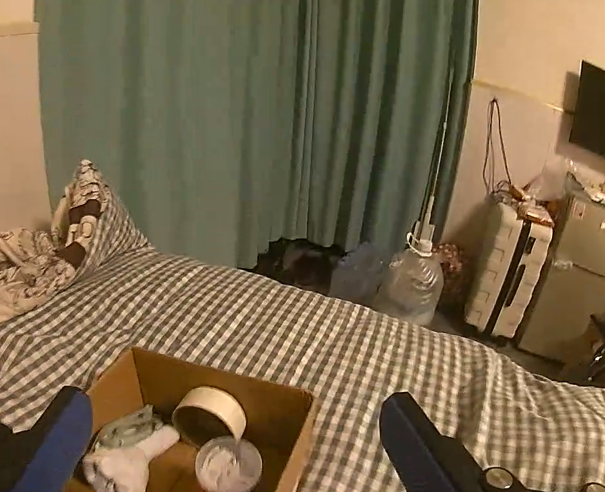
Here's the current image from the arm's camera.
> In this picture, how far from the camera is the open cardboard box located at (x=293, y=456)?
Estimated at 30.6 cm.
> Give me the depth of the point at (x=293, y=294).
The depth is 69.9 cm.
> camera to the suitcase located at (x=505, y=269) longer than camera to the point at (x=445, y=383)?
yes
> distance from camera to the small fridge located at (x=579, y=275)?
152.3 cm from the camera.
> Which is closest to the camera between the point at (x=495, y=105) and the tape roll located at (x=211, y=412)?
The nearer one is the tape roll located at (x=211, y=412).
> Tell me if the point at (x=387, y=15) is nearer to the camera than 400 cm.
yes
